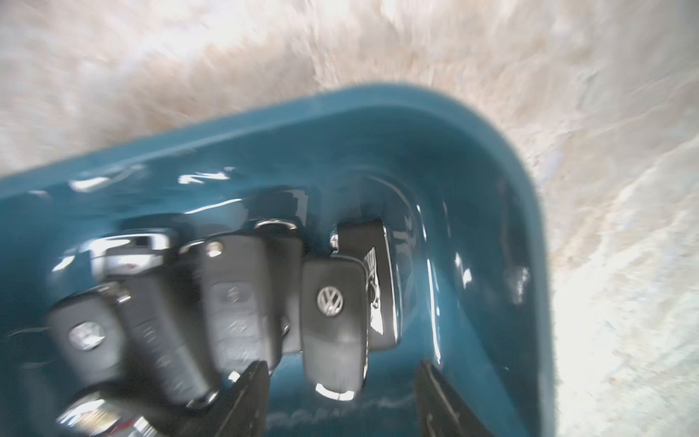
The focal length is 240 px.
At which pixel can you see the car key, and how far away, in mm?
[333,322], 116 mm

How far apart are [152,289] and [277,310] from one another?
5.8 cm

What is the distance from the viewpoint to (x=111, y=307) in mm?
119

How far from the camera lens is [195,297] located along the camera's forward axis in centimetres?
12.5

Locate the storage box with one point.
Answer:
[415,109]

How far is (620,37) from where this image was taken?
4.83 inches

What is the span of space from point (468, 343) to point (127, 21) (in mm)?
234

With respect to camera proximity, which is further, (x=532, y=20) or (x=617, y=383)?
(x=617, y=383)

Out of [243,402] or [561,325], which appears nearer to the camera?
[243,402]

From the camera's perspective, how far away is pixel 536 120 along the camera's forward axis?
0.423ft

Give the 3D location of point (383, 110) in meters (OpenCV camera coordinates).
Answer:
(0.012, -0.030, 0.067)

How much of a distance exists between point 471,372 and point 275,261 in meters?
0.111

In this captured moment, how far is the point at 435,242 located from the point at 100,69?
200mm

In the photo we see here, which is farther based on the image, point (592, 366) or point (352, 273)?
point (592, 366)

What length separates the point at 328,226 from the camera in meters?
0.138

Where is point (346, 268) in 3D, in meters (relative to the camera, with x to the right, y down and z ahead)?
(0.002, 0.018, 0.114)

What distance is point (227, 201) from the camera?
13.5 cm

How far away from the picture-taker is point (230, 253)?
0.374ft

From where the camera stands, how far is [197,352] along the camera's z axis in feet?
0.388
